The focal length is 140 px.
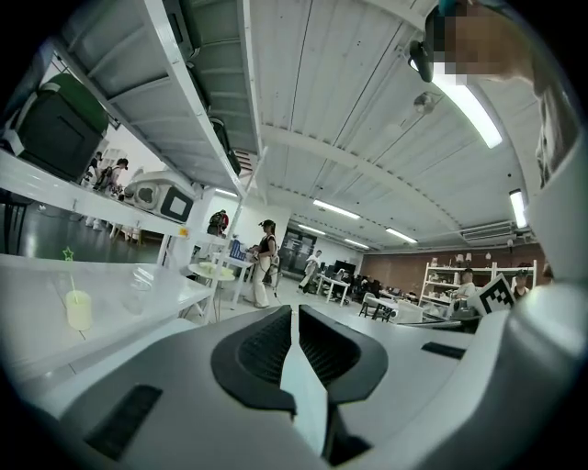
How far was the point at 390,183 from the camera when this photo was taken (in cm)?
210.8

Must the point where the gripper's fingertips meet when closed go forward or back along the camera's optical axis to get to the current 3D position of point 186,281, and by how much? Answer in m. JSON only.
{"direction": "forward", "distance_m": 0.828}

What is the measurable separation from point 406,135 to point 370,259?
16.848 feet

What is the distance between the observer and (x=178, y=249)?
108.9cm

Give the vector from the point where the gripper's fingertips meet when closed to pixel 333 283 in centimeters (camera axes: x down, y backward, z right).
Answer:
(145.1, -410.7, 124.7)

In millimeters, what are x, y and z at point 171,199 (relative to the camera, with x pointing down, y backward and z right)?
(-187, -562, -623)

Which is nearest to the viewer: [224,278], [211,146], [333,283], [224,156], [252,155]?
[211,146]

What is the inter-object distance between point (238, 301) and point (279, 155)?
300.6cm

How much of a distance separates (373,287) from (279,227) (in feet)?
13.983

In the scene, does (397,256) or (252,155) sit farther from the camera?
(397,256)

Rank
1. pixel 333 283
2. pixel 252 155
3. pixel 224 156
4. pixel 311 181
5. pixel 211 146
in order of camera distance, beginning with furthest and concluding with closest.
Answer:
pixel 333 283 > pixel 311 181 > pixel 252 155 > pixel 224 156 > pixel 211 146

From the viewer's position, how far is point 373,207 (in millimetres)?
3371

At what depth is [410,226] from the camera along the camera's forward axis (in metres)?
3.493

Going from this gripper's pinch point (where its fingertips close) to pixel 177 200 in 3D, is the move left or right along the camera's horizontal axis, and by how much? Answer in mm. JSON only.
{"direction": "left", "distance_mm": 635}

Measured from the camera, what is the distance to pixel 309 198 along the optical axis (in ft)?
13.410

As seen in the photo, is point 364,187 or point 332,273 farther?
point 332,273

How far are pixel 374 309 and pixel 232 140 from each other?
358.2 centimetres

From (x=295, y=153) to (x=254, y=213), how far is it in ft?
9.349

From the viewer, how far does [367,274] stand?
17.237 feet

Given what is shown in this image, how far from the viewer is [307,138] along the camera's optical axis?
78.39 inches

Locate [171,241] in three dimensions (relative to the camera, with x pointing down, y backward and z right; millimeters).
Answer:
(53, -1050, -1139)

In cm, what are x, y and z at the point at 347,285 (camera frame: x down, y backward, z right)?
(161.5, -418.9, 174.8)

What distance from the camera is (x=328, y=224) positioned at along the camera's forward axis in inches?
216.24

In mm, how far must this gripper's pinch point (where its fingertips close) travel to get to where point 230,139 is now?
1461

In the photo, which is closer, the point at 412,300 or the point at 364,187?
the point at 364,187

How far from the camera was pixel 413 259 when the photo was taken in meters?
4.245

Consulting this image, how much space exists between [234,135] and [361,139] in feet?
5.857
